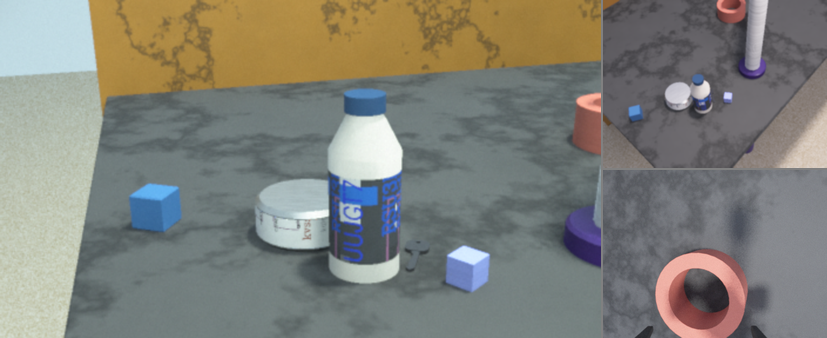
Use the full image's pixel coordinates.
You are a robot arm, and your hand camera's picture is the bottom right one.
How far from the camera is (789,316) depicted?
24.3cm

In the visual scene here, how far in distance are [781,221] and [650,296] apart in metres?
0.223

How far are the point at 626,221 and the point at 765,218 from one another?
206mm

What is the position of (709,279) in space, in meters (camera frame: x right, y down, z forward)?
(-0.007, 0.036, 0.263)

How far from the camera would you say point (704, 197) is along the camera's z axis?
0.250 meters

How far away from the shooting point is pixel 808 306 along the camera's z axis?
23.6cm

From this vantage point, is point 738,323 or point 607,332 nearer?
point 738,323

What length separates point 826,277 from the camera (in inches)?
8.94

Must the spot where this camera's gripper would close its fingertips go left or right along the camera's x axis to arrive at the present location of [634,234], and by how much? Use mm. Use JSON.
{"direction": "left", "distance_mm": 113}

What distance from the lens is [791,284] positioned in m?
0.238

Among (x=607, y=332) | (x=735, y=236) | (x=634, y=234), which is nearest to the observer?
(x=735, y=236)

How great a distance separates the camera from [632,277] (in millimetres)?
293

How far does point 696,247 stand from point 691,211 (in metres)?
0.051

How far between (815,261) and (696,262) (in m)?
0.146

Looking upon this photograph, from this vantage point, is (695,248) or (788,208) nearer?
(788,208)

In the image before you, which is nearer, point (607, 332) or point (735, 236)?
point (735, 236)

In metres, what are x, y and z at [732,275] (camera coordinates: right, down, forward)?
(0.020, 0.024, 0.205)

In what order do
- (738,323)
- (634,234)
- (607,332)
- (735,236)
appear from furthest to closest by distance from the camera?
(607,332) > (634,234) > (735,236) > (738,323)

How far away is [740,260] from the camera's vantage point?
0.817ft

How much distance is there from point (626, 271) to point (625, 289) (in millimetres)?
31

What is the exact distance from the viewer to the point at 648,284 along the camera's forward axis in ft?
0.945

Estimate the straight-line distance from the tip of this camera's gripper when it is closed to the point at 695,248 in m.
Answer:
0.133

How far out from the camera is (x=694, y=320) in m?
0.244

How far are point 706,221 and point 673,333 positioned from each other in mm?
181

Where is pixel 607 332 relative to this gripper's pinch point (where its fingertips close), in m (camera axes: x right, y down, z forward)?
(-0.177, 0.075, 0.169)

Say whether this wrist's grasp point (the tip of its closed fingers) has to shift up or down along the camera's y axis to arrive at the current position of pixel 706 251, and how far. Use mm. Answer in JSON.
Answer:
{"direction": "up", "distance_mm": 63}

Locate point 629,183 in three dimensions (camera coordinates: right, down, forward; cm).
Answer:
(-12.6, -10.5, 27.4)
